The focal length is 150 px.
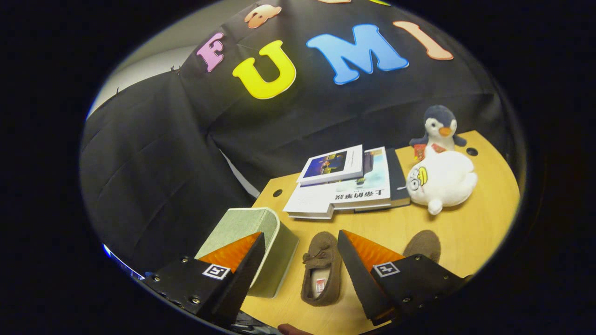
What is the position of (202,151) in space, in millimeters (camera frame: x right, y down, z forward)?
(-710, -180, 901)

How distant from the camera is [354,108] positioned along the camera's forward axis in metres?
0.546

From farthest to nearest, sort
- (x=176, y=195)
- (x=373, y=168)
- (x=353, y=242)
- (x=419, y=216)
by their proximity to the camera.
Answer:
(x=176, y=195) > (x=373, y=168) > (x=419, y=216) > (x=353, y=242)

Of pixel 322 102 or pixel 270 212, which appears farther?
pixel 322 102

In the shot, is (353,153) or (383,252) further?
(353,153)

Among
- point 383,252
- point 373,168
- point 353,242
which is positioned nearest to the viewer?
point 383,252

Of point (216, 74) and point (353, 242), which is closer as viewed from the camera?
point (353, 242)

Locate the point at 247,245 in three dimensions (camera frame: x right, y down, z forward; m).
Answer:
(-0.047, 0.070, 0.110)

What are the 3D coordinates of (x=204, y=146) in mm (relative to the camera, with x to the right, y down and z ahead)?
(-707, -225, 916)

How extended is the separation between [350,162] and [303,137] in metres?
0.330

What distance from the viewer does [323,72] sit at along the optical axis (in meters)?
0.481

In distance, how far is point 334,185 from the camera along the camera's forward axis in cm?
46.0

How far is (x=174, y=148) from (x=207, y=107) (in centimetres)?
38.7

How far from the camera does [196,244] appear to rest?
2.299 ft

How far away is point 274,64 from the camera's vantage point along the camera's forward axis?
0.511 meters

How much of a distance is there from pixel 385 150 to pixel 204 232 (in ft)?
3.761

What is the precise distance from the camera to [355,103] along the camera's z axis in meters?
0.531

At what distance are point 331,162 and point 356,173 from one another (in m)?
0.131

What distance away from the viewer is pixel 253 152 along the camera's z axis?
35.42 inches

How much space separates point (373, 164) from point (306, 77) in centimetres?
47.9

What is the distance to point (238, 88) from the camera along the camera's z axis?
0.641m

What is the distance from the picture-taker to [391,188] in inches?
14.51

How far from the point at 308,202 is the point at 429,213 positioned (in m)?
0.351
